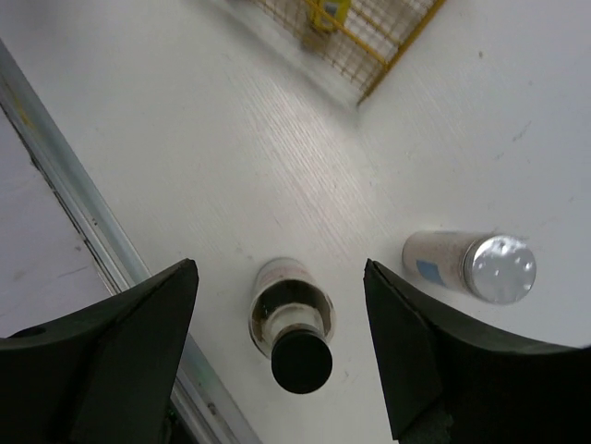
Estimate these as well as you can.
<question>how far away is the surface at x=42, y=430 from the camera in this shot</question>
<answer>6 cm</answer>
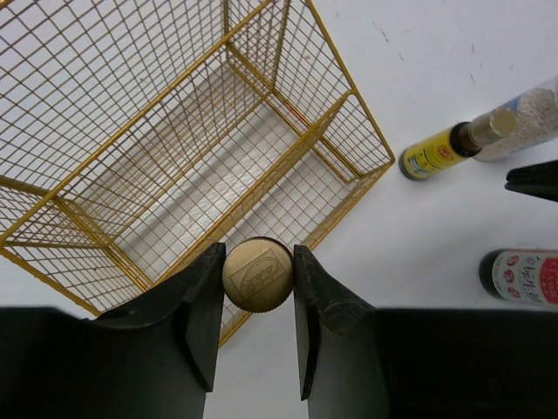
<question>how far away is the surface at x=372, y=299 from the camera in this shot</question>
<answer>42 cm</answer>
